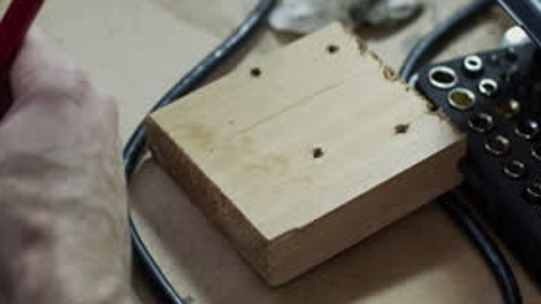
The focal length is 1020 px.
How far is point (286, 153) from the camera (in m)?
0.65
